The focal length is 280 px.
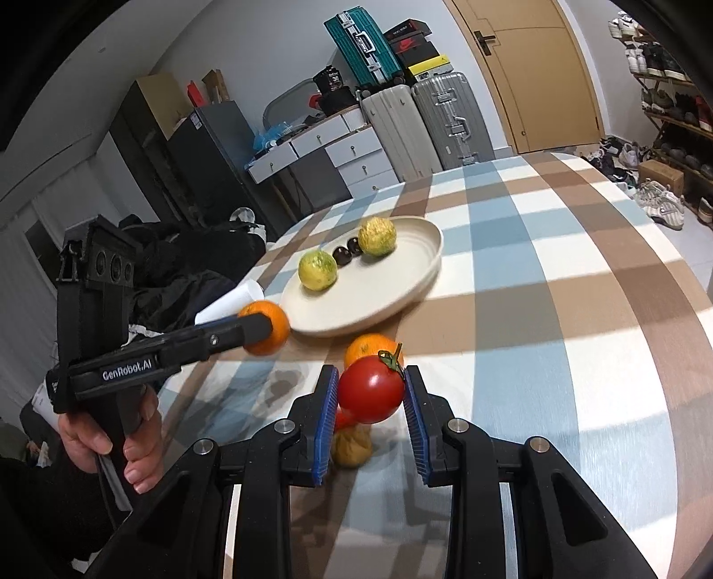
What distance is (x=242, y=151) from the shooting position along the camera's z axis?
1806 millimetres

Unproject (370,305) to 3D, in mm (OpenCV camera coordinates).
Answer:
(1, -3, 269)

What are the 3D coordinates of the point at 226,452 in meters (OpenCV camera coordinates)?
(-0.045, 0.045, 0.068)

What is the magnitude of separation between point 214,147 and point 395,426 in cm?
229.5

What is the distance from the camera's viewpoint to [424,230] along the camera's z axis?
0.305 metres

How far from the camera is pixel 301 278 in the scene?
0.321m

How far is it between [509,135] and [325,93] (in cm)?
143.4

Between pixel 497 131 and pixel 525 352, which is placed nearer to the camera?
pixel 525 352

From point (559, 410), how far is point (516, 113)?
2348 mm

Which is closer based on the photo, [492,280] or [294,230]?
[492,280]

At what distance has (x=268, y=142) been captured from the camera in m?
1.701

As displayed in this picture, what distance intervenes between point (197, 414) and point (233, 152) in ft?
7.103

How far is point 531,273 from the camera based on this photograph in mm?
205

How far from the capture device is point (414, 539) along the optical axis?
0.337 ft

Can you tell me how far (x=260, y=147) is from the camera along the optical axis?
1758mm

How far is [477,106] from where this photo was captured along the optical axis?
118.8 cm

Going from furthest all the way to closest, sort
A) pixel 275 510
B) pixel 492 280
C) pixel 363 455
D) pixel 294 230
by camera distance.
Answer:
pixel 294 230
pixel 492 280
pixel 363 455
pixel 275 510
